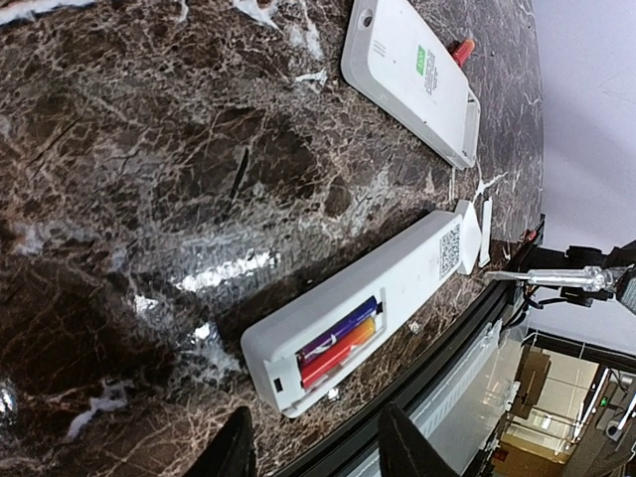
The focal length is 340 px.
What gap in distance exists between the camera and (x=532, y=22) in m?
0.436

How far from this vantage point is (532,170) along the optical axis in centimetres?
44.7

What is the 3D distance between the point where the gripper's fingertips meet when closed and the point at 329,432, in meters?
0.094

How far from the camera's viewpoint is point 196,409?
0.109 m

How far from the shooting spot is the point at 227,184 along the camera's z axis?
0.344 feet

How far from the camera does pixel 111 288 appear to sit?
84mm

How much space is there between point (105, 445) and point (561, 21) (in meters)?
0.842

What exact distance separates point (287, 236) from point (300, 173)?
2.4cm

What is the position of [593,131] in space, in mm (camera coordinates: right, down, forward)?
(556, -212, 482)

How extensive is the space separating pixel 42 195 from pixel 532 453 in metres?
6.620

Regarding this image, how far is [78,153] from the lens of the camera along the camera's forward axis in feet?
0.235

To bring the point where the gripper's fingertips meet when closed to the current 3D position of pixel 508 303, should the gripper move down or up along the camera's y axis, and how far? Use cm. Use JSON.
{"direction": "down", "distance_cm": 3.9}

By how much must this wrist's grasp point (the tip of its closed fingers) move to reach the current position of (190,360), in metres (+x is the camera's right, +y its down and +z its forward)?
(-0.042, -0.014, 0.012)

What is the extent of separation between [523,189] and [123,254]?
18.89 inches

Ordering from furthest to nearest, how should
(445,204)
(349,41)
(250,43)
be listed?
(445,204)
(349,41)
(250,43)

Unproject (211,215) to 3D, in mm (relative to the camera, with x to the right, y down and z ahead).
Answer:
(-31, -8, 103)

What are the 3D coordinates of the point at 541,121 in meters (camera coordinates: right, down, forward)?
(0.417, -0.212, 0.491)

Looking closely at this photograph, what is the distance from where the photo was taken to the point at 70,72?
65 millimetres

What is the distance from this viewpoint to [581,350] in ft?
1.890

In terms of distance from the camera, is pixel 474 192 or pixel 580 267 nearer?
pixel 474 192

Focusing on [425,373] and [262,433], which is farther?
[425,373]

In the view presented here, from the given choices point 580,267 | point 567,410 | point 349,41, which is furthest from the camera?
point 567,410

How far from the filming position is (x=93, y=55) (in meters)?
0.068

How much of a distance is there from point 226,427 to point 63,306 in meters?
0.054

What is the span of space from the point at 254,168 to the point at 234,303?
0.152ft

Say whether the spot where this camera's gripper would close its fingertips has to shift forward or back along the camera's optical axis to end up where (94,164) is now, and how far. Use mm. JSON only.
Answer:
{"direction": "back", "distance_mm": 17}

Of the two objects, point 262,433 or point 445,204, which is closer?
point 262,433
